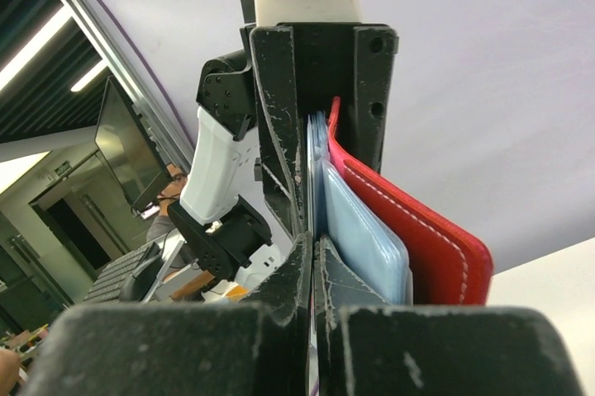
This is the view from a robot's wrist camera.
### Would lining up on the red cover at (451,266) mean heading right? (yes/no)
yes

